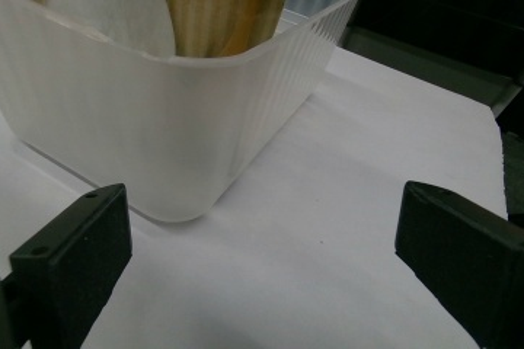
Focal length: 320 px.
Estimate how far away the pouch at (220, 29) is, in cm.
13.3
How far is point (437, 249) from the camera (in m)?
0.081
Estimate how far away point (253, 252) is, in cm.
15.7
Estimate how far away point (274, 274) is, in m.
0.151
